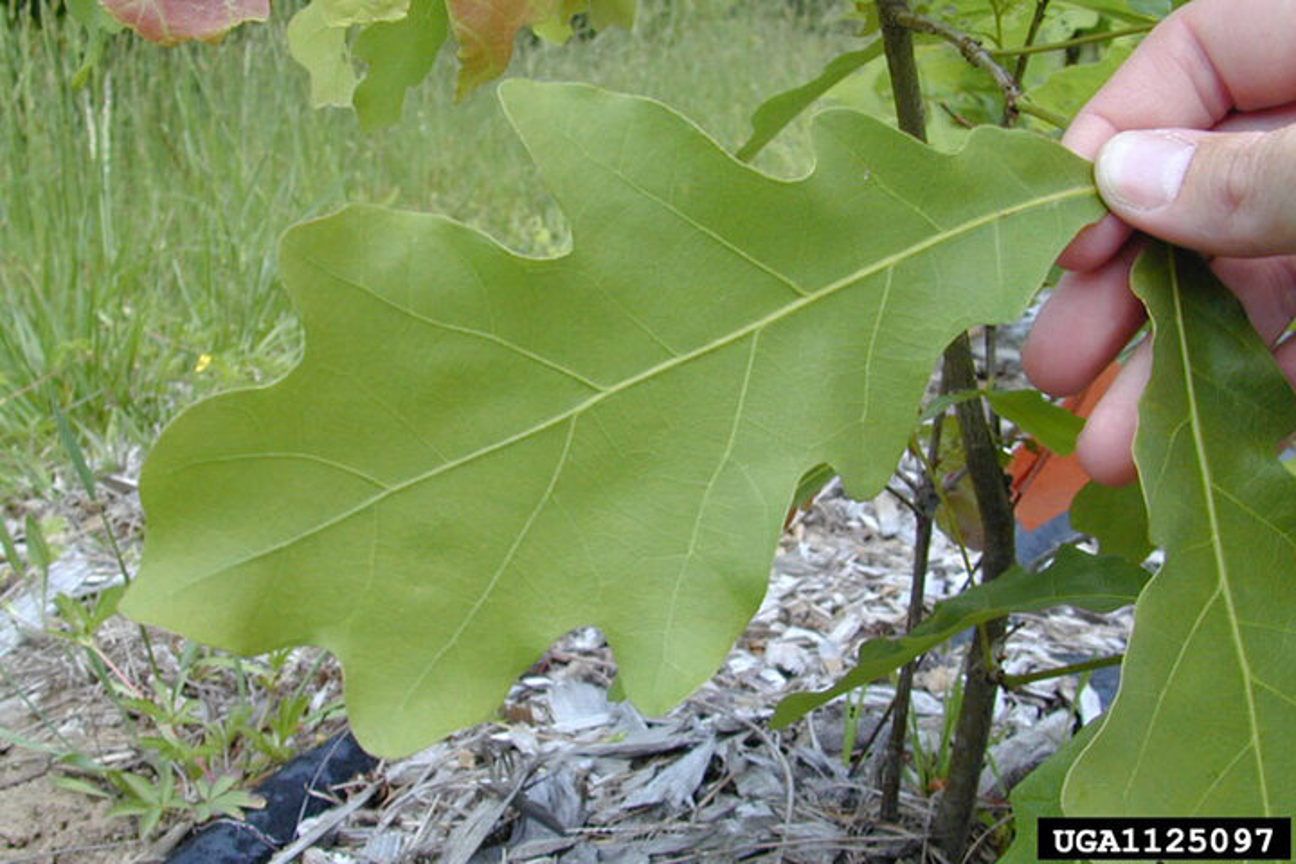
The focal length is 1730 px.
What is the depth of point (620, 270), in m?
0.308
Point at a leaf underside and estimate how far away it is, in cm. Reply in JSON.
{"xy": [585, 405], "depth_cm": 30.4}
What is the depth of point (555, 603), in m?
0.302
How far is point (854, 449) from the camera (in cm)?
31.7
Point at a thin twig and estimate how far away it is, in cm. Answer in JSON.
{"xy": [963, 49], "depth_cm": 34.7}
